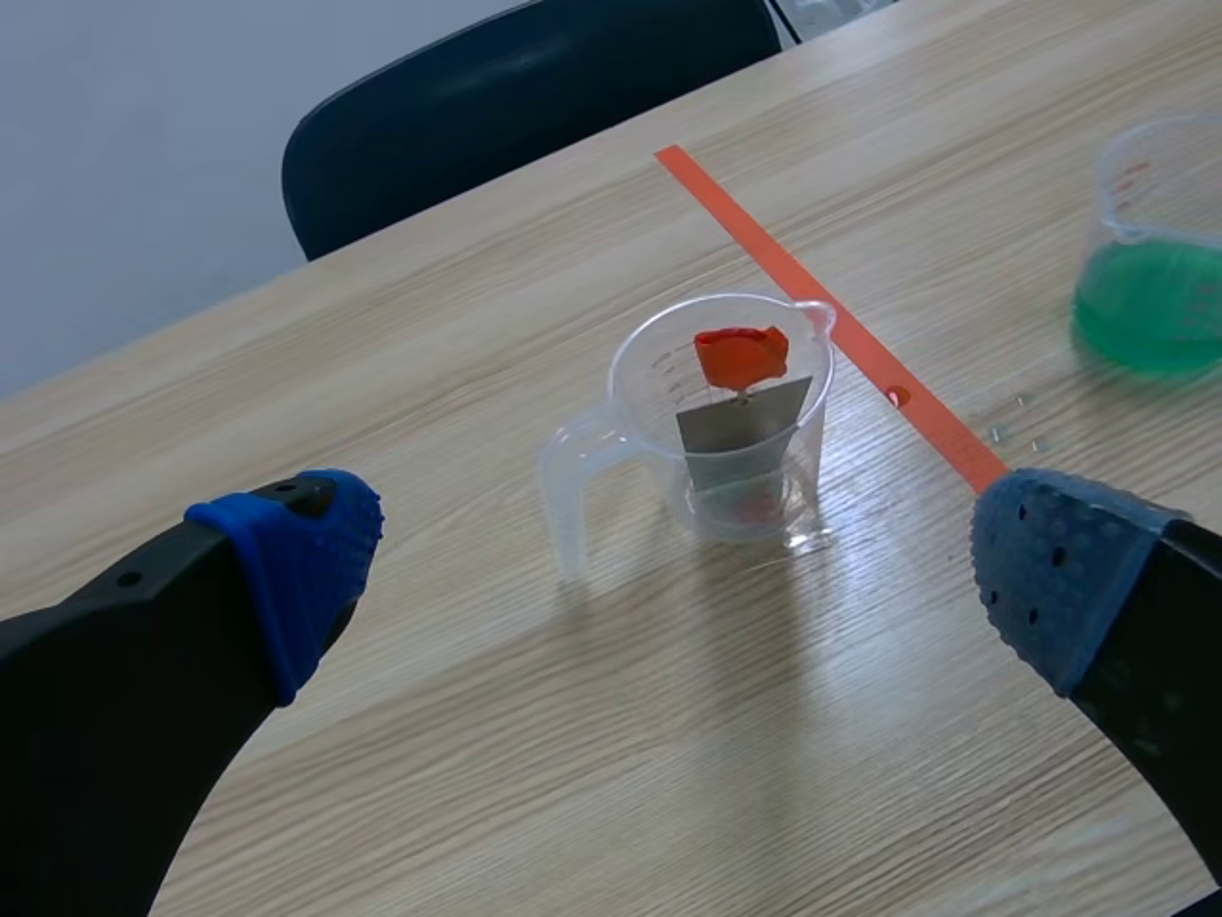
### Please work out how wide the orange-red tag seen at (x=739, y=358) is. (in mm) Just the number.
23

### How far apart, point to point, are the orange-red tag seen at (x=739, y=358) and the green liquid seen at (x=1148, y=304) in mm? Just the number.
246

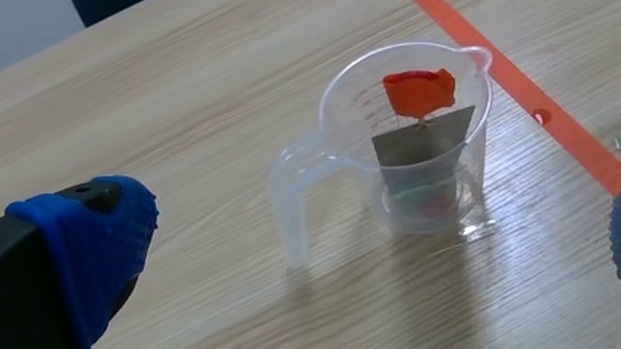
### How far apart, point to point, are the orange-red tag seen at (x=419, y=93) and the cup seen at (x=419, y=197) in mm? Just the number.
121

